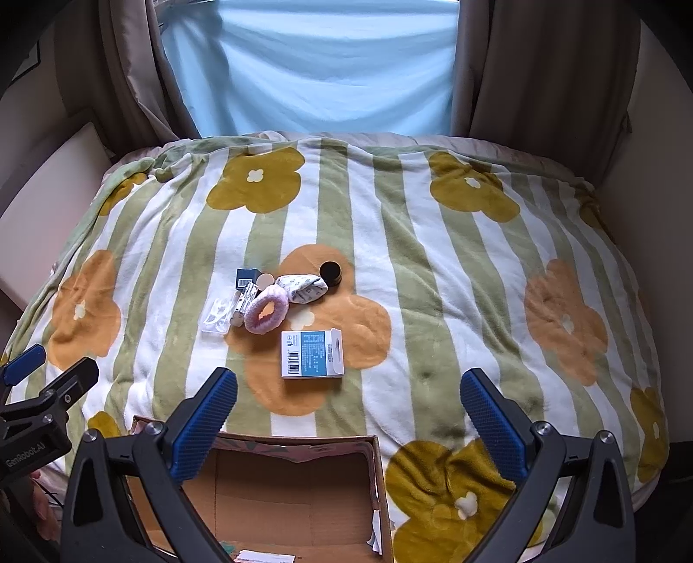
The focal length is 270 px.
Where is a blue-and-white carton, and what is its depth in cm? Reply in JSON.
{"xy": [312, 354], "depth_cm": 35.3}
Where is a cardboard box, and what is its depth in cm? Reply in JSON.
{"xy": [377, 467], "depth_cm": 22.6}
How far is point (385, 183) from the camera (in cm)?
58.2
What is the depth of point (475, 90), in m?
0.653
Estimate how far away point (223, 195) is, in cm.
55.8
